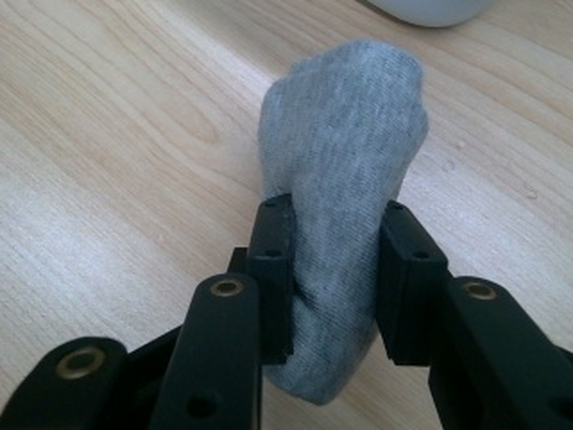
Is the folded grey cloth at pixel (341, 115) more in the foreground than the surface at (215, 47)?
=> yes
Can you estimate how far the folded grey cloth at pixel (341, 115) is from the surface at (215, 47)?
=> About 90 mm apart.
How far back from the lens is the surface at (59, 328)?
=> Depth: 133 mm.
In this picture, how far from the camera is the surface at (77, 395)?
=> Depth: 52 mm.
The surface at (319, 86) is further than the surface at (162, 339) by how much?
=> I'd say 20 mm.
